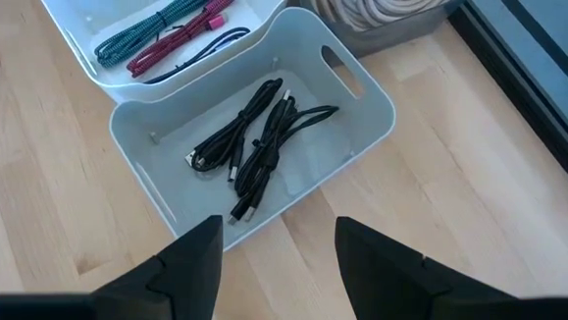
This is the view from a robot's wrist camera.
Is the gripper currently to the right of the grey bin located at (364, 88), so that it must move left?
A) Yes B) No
B
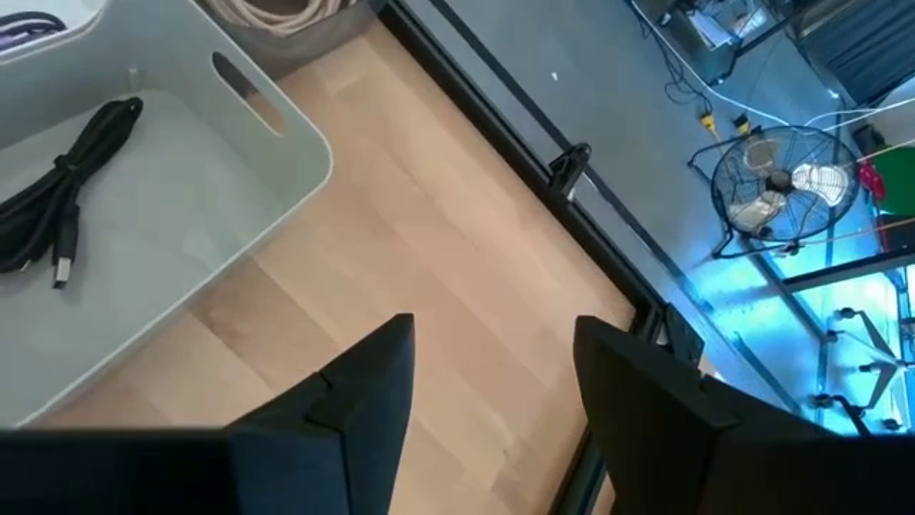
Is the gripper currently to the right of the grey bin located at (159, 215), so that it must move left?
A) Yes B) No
A
